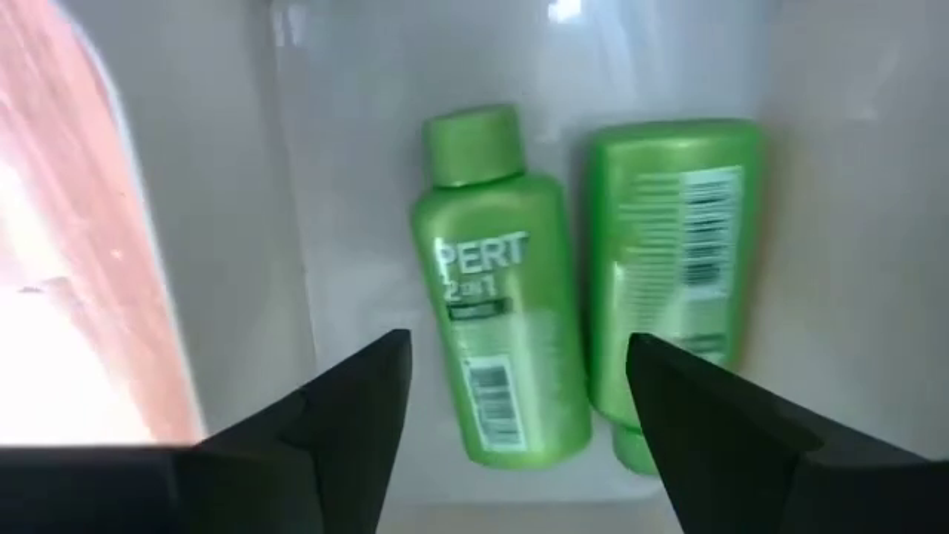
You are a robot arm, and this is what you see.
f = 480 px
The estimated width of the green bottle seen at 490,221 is 4 cm.
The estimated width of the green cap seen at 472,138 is 2 cm.
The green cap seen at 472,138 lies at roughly 11 cm from the camera.
